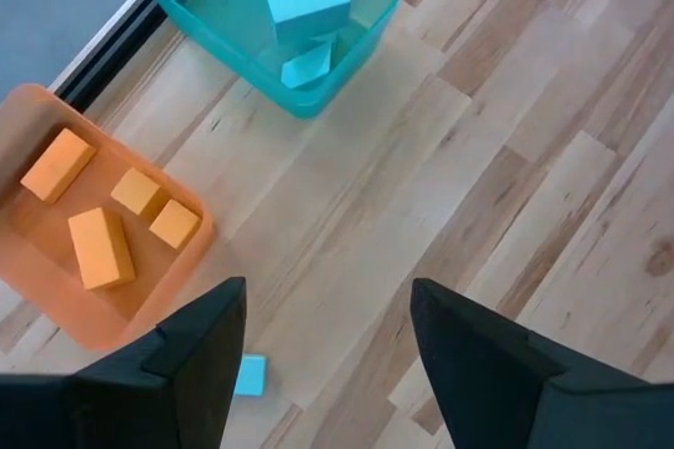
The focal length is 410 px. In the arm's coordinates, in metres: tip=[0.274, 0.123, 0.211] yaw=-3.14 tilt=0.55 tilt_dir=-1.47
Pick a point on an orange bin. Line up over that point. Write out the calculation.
Orange bin: at (71, 237)
Spot straight below the gripper: (329, 305)
Offset right in the image ≈ -0.201 m
Offset up in the image ≈ 0.052 m
Image right, in the arm's axes = (cos(yaw), sin(yaw)) = (cos(-3.14), sin(-3.14)) = (-1.000, -0.002)
Image up, in the arm's axes = (-sin(yaw), cos(yaw)) = (0.002, -1.000)
Move = offset right × image right + offset up × image up = -0.201 × (-1.000, -0.002) + 0.052 × (0.002, -1.000) = (0.201, -0.052) m
Target = tip + move = (0.274, 0.123) + (0.201, -0.052) = (0.475, 0.071) m
Distance to move = √(0.201² + (-0.052)²) = 0.208 m
Lined up already (within 0.02 m)? 0.208 ≥ 0.02, so no
